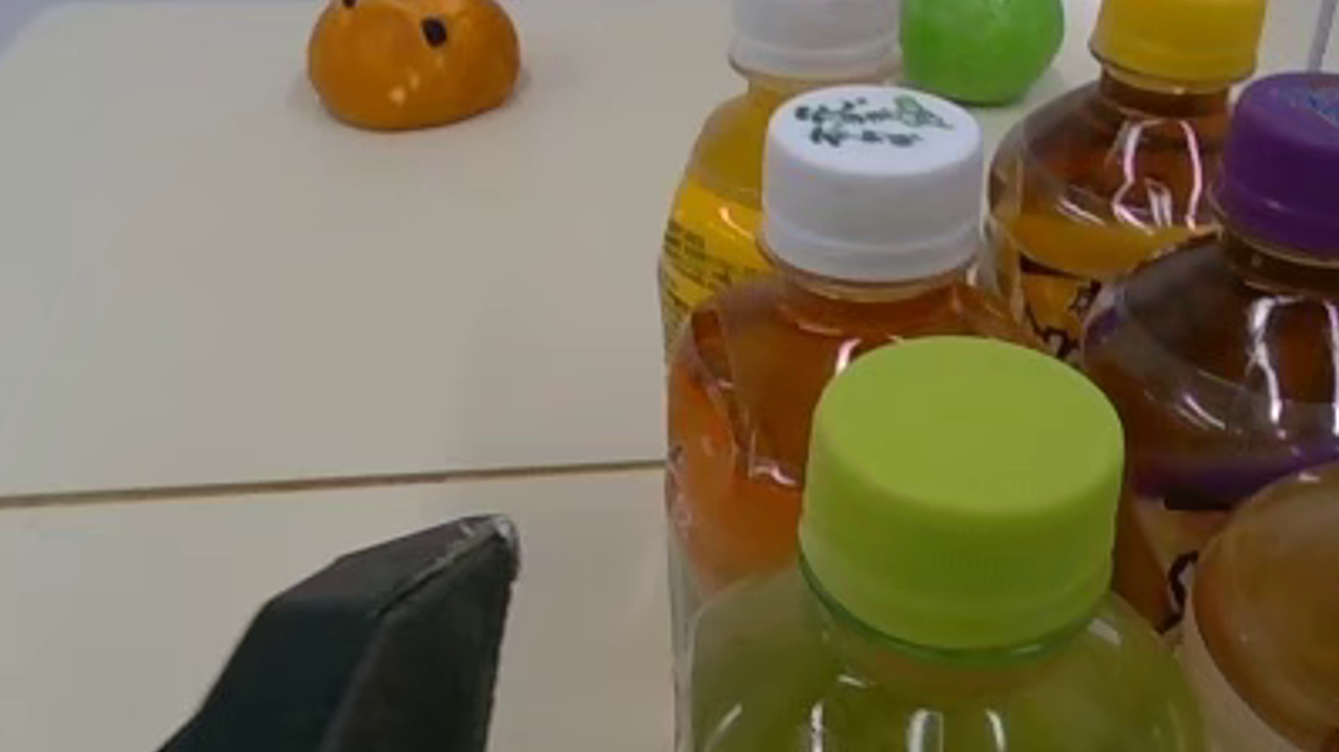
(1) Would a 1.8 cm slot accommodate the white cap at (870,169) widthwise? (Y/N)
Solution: N
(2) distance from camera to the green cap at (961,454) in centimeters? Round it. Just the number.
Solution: 12
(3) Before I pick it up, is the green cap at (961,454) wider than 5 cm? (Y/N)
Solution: N
